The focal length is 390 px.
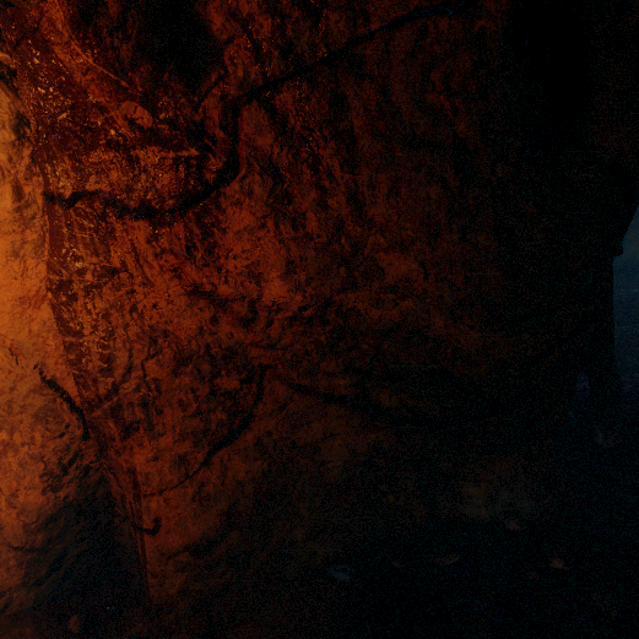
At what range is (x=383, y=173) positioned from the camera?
8.12ft

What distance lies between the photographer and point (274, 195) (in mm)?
2517

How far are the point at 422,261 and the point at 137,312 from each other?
2067mm

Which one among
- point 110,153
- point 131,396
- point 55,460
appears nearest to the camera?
point 110,153

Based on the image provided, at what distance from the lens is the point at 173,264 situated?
107 inches

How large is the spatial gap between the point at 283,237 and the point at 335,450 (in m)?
1.85

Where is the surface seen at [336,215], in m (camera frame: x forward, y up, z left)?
(2.57, 0.70, -0.11)

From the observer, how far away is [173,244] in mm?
2633

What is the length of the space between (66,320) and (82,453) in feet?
3.85

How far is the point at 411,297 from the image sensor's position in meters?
2.69

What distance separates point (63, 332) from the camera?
2.96 metres

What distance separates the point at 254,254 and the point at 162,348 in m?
1.03

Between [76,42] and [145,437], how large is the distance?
2617 mm

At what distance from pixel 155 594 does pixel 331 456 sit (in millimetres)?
1701

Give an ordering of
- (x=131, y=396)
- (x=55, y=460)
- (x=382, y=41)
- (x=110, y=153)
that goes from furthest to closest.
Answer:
1. (x=55, y=460)
2. (x=131, y=396)
3. (x=110, y=153)
4. (x=382, y=41)

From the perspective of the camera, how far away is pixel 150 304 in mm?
2848

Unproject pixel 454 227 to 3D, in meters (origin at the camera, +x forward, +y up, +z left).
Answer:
(2.49, 0.59, -0.85)

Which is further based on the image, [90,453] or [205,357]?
[90,453]

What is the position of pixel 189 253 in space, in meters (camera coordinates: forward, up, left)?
(2.67, 0.46, 0.91)

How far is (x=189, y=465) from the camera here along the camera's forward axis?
124 inches

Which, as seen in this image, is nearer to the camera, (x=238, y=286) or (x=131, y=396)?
(x=238, y=286)

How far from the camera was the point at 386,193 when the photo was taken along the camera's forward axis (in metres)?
2.50

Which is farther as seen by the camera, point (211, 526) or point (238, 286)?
point (211, 526)
